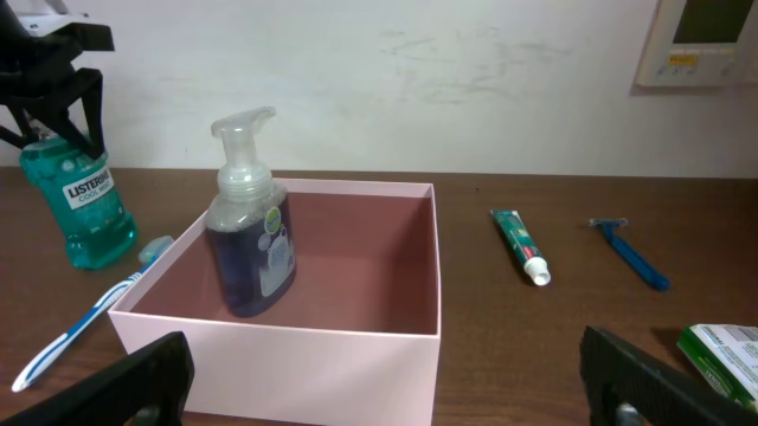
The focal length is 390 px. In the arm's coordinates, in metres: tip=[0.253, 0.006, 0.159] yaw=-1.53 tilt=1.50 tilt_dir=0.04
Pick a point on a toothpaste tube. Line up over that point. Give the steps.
Toothpaste tube: pixel (533, 262)
Where the gripper would land: below the image
Error right in the image ≈ 0.154 m
Error up in the image ≈ 0.244 m
Image right, in the arm's axes = (cos(yaw), sin(yaw)) = (cos(-1.53), sin(-1.53)) = (0.041, -0.999)
Image up, in the arm's axes = (-sin(yaw), cos(yaw)) = (0.999, 0.041)
Move = error right × image right + error up × image up = 0.154 × (0.041, -0.999) + 0.244 × (0.999, 0.041) = (0.250, -0.144) m
New position = tip + move = (0.253, 0.006) + (0.250, -0.144) = (0.503, -0.138) m
Distance to move = √(0.250² + (-0.144)²) = 0.289 m
Lined up before the move (within 0.02 m)? 0.289 ≥ 0.02, so no
